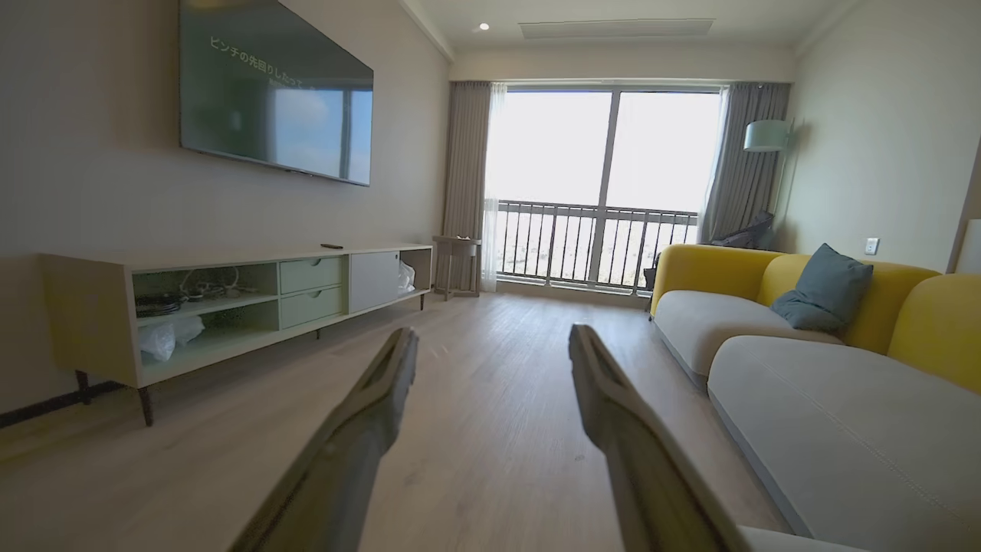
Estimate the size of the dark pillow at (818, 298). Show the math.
True span ≈ 32.6 cm
Edge pixels: (804, 329), (840, 255)
Span in the image = sqrt((840 - 804)^2 + (329 - 255)^2) = 82 px
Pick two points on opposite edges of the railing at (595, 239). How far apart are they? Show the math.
True span ≈ 74.4 cm
Edge pixels: (593, 286), (598, 206)
Span in the image = sqrt((598 - 593)^2 + (286 - 206)^2) = 80 px
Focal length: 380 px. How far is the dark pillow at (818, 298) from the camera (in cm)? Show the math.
Depth = focal length * true span / span in the image = 380 * 32.6 / 82 = 151.1 cm
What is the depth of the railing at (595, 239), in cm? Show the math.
Depth = focal length * true span / span in the image = 380 * 74.4 / 80 = 353.4 cm
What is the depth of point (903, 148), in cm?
169.3
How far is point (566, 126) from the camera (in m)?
3.582
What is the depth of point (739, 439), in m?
1.157
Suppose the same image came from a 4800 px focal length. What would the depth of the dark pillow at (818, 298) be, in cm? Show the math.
Depth = focal length * true span / span in the image = 4800 * 32.6 / 82 = 1908.3 cm
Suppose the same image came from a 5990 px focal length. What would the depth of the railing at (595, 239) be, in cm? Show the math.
Depth = focal length * true span / span in the image = 5990 * 74.4 / 80 = 5570.7 cm
